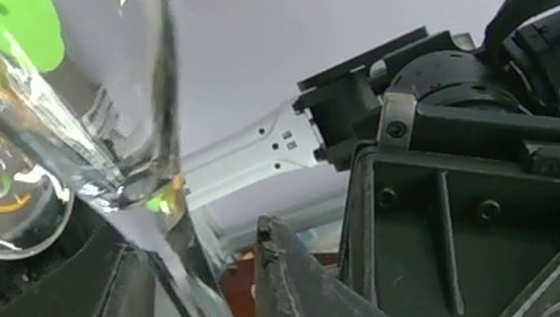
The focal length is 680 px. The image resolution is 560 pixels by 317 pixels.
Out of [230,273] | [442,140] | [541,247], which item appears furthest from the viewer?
[230,273]

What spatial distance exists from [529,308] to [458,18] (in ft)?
2.21

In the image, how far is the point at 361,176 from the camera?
20.0 centimetres

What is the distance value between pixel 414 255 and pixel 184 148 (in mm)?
809

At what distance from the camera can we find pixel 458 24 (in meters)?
0.81

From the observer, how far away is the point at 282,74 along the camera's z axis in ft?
2.90

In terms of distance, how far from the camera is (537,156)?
0.21 m

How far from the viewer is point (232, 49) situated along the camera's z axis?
0.88 meters

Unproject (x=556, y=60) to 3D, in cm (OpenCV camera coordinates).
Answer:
(11.0, -4.0, 28.0)

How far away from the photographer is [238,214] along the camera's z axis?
1.02m

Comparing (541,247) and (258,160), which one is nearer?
(541,247)

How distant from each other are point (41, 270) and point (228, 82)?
35.5 cm

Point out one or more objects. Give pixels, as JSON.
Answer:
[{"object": "stem", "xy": [194, 281]}]

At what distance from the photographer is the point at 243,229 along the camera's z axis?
1.03 m

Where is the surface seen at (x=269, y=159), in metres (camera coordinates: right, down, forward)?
(-0.011, 0.000, 0.620)

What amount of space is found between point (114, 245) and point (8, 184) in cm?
18.3

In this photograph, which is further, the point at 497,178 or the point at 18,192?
the point at 18,192

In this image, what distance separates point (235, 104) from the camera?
921 mm
